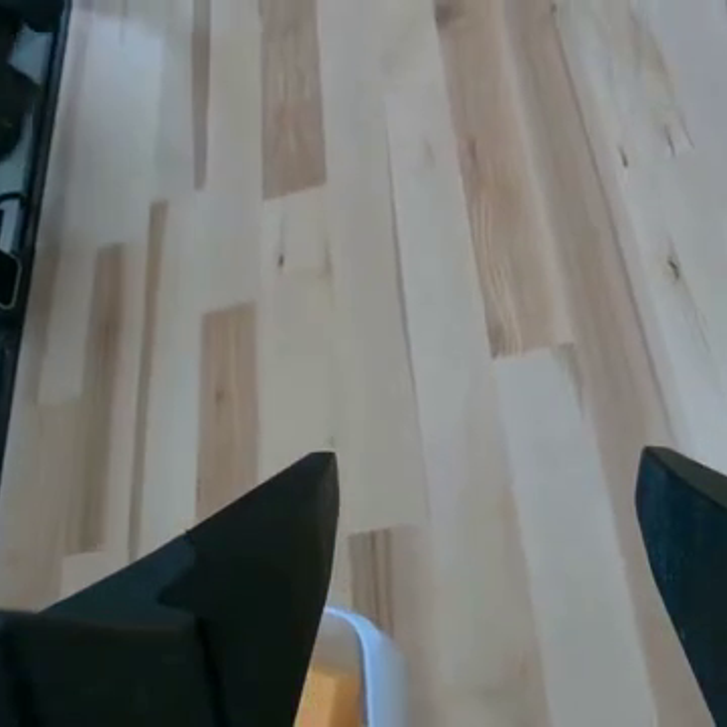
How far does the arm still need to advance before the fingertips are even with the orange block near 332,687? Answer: about 11.7 cm
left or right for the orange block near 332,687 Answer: left
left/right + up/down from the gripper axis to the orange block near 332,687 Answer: 5.1 cm left and 17.0 cm down
